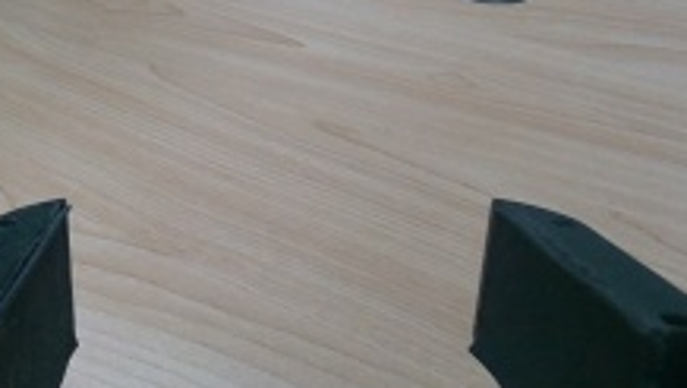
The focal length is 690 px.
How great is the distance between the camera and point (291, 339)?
215 millimetres

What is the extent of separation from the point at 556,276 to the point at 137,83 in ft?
0.862

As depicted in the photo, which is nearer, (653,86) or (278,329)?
(278,329)

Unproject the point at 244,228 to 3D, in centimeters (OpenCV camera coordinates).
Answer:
(-3.7, 1.3, 24.8)

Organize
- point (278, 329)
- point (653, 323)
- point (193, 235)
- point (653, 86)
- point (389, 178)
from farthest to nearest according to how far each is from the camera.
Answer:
point (653, 86) → point (389, 178) → point (193, 235) → point (278, 329) → point (653, 323)

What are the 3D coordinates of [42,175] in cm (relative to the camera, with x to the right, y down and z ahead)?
(-12.2, -0.8, 26.3)

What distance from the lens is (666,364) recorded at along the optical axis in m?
0.072

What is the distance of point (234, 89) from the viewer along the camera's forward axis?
1.020 ft

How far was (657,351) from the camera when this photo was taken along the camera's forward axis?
0.072 m

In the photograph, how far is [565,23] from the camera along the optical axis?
0.360 metres

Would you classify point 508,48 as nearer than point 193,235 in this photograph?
No

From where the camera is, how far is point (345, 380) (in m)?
0.206

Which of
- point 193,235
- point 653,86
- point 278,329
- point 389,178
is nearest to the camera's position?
point 278,329

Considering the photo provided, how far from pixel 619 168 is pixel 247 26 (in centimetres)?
18.4

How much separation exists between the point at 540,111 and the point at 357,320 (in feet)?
0.446

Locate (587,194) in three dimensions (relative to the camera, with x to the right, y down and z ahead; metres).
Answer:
(0.087, 0.000, 0.270)

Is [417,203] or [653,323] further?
[417,203]

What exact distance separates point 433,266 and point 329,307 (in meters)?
0.040

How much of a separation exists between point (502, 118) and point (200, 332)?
0.160 m

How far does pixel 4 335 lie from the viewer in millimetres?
68

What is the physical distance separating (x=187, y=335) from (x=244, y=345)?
0.73 inches

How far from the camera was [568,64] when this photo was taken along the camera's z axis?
334 millimetres

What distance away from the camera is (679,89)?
1.052 ft
